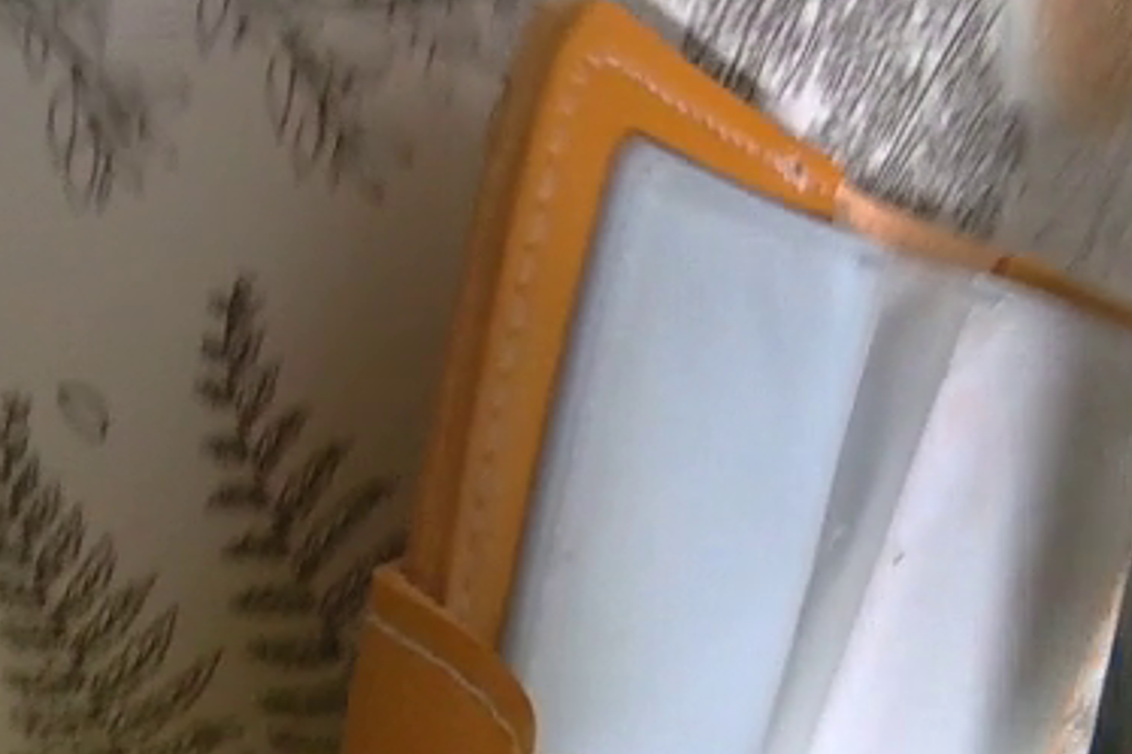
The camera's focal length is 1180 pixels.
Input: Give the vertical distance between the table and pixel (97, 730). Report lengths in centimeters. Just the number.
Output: 0.0
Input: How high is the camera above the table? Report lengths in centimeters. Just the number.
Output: 8.3
